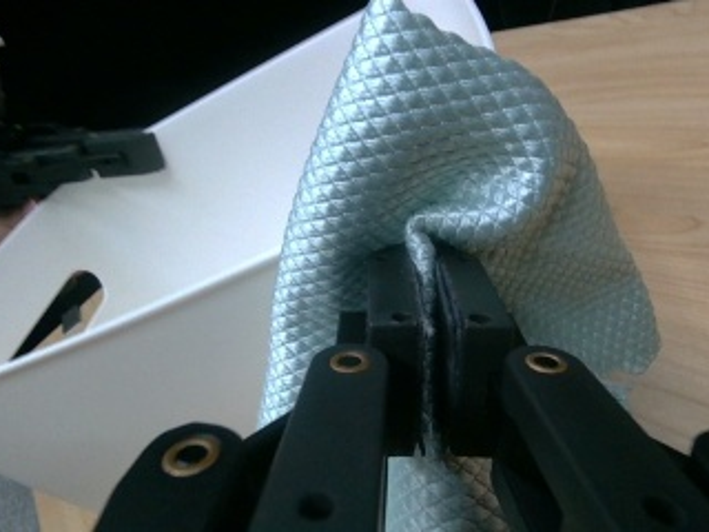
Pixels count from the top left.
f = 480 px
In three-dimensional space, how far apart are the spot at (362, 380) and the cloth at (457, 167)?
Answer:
About 4.8 cm
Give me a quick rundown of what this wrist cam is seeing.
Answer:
A black gripper is pinching a shiny, pale blue-green cloth with a diamond texture. Behind it is a white plastic bin with a cutout in its side, on a light wood surface. Another black mechanical part reaches in at the left, and the background at the top is dark.
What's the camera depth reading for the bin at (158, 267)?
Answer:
About 33.6 cm
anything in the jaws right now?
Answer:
a textured pale blue-green cloth
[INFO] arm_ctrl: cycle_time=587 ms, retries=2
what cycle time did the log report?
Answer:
The logged cycle time is 587 ms.
